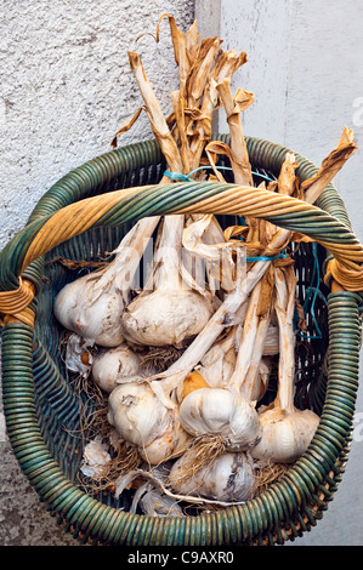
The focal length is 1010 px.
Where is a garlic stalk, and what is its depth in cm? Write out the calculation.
Position in the image: (283, 410)
Edges: (283, 461), (288, 267)
Span in pixels = √((288 − 283)² + (461 − 267)²) = 194 px
True span ≈ 14.1 cm
Depth = focal length × true span ÷ span in pixels = 1010 × 14.1 ÷ 194 = 73.4 cm
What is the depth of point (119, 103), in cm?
88.0
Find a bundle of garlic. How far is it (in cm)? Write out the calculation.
Position in the image: (197, 309)
Edges: (179, 513), (215, 36)
Span in pixels = √((215 − 179)² + (513 − 36)²) = 478 px
True span ≈ 36.1 cm
Depth = focal length × true span ÷ span in pixels = 1010 × 36.1 ÷ 478 = 76.3 cm
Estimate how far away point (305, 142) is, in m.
0.905
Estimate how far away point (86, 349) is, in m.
0.776
